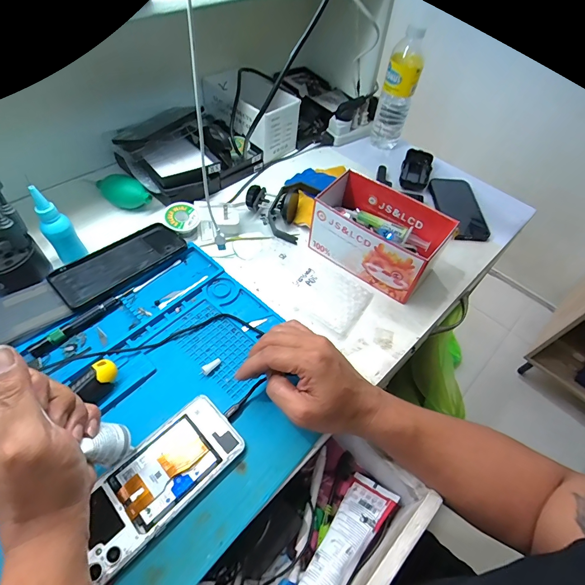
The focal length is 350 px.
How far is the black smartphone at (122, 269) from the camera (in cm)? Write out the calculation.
Edge pixels: (59, 295), (181, 237)
Physical size across the line of sight ≈ 18.7 cm
Size in the image = sqrt((181 - 59)^2 + (295 - 237)^2) = 135 px
Depth = focal length * physical size / size in the image = 350 * 18.7 / 135 = 48.5 cm
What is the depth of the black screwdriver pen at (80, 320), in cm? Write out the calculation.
Edge pixels: (30, 355), (133, 289)
Physical size across the line of sight ≈ 14.9 cm
Size in the image = sqrt((133 - 30)^2 + (355 - 289)^2) = 122 px
Depth = focal length * physical size / size in the image = 350 * 14.9 / 122 = 42.7 cm
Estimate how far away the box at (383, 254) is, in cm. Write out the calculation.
Edge pixels: (317, 195), (432, 264)
Physical size across the line of sight ≈ 19.2 cm
Size in the image = sqrt((432 - 317)^2 + (264 - 195)^2) = 134 px
Depth = focal length * physical size / size in the image = 350 * 19.2 / 134 = 50.1 cm
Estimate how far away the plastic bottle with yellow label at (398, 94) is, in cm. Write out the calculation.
Edge pixels: (416, 26), (383, 148)
Physical size across the line of sight ≈ 24.1 cm
Size in the image = sqrt((416 - 383)^2 + (148 - 26)^2) = 126 px
Depth = focal length * physical size / size in the image = 350 * 24.1 / 126 = 66.9 cm
